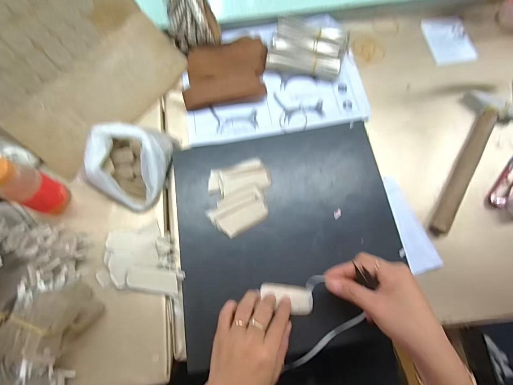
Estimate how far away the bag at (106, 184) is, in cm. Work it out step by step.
Opposite edges: (84, 153), (165, 178)
Physical span ≈ 12.6 cm
Span in pixels = sqrt((165 - 84)^2 + (178 - 153)^2) = 85 px
Focal length ≈ 290 px
Depth = focal length * physical span / span in pixels = 290 * 12.6 / 85 = 43.0 cm
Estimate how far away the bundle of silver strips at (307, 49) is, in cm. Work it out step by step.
Opposite edges: (270, 41), (343, 58)
Physical span ≈ 13.0 cm
Span in pixels = sqrt((343 - 270)^2 + (58 - 41)^2) = 75 px
Depth = focal length * physical span / span in pixels = 290 * 13.0 / 75 = 50.3 cm
